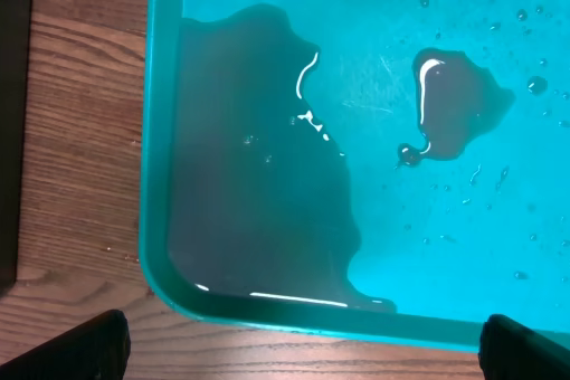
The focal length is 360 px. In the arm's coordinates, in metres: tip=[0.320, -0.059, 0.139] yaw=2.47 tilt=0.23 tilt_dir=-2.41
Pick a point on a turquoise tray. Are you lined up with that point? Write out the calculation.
Turquoise tray: pixel (401, 186)
Spot straight below the gripper: (295, 204)
Offset right in the image ≈ 0.068 m
Offset up in the image ≈ 0.012 m
Image right, in the arm's axes = (cos(yaw), sin(yaw)) = (cos(2.47), sin(2.47)) = (-0.783, 0.622)
Image up, in the arm's axes = (-sin(yaw), cos(yaw)) = (-0.622, -0.783)
Move = offset right × image right + offset up × image up = 0.068 × (-0.783, 0.622) + 0.012 × (-0.622, -0.783) = (-0.061, 0.033) m
Goal = tip + move = (0.320, -0.059) + (-0.061, 0.033) = (0.259, -0.026) m
Distance to move = √((-0.061)² + 0.033²) = 0.069 m
Lined up (within 0.02 m)? 0.069 ≥ 0.02, so no
